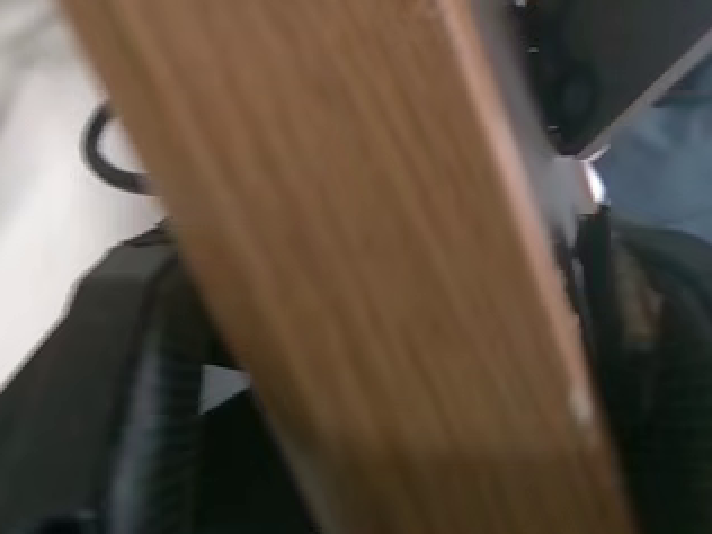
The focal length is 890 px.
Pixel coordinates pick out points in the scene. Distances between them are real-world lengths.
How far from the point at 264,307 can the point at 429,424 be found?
0.02 meters

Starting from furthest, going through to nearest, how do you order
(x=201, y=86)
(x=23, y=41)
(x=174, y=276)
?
(x=23, y=41), (x=174, y=276), (x=201, y=86)

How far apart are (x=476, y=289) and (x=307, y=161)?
0.054 ft

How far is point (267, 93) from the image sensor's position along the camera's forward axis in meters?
0.06

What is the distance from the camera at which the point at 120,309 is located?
0.263 ft

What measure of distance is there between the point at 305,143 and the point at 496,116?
0.047 feet

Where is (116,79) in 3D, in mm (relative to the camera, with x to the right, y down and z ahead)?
(-18, -14, 65)

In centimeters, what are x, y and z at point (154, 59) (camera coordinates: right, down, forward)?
(-1.5, -1.6, 6.5)

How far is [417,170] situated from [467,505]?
0.097 feet

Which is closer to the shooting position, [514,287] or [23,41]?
[514,287]

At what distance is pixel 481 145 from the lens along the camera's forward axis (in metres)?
0.07

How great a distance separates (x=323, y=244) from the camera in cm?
6.9

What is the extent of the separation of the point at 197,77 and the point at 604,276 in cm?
4.5

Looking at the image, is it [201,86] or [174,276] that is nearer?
[201,86]

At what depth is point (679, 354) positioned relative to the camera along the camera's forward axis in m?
0.08

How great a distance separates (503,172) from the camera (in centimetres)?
6.6

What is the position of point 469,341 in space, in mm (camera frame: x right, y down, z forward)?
(9, 6, 71)

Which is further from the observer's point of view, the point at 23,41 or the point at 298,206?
the point at 23,41

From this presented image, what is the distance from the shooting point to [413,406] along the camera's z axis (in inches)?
2.91

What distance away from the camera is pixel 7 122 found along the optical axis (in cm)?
29.2

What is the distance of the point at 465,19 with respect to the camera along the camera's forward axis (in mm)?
64

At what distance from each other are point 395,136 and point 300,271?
13 mm

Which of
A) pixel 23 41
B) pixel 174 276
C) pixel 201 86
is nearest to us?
pixel 201 86
